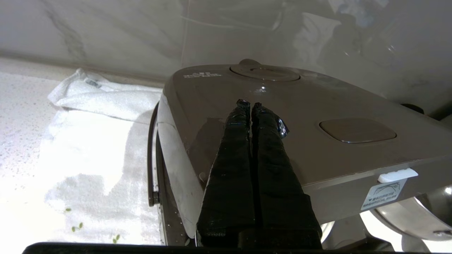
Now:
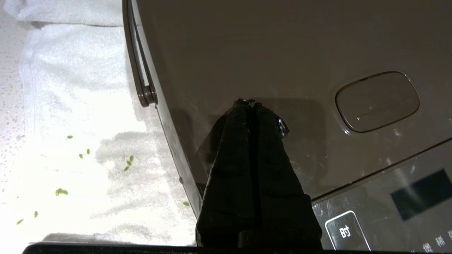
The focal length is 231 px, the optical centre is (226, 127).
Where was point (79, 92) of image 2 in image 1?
[87, 170]
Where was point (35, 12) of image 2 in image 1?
[71, 102]
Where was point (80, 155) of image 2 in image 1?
[73, 228]
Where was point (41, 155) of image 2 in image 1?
[37, 223]
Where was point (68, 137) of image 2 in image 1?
[67, 209]
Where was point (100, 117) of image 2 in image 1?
[99, 195]
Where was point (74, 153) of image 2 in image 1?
[68, 226]
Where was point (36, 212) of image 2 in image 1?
out of view
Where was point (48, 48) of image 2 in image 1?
[71, 129]
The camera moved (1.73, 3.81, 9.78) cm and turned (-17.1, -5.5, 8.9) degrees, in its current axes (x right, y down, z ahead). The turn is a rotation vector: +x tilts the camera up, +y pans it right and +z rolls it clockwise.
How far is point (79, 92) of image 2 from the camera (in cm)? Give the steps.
In image 1: (87, 170)
Lens distortion: small
Without the rotation = (87, 170) rotated by (17.1, 5.5, -8.9) degrees = (121, 118)
Disparity in x = 121 − 79 = 42 px
Pixels from centre = 121 − 226 = -105 px
Depth = (focal length × move right − pixels from centre × move ahead) / disparity = (231 × 1.73 − (-105) × 9.78) / 42 = (399.63 − (-1026.9)) / 42 = 1426.53 / 42 = 34.0 cm
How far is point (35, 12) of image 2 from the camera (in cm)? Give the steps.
In image 1: (71, 102)
Lens distortion: small
Without the rotation = (71, 102) rotated by (17.1, 5.5, -8.9) degrees = (86, 55)
Disparity in x = 86 − 35 = 51 px
Pixels from centre = 86 − 226 = -140 px
Depth = (focal length × move right − pixels from centre × move ahead) / disparity = (231 × 1.73 − (-140) × 9.78) / 51 = (399.63 − (-1369.2)) / 51 = 1768.83 / 51 = 34.7 cm
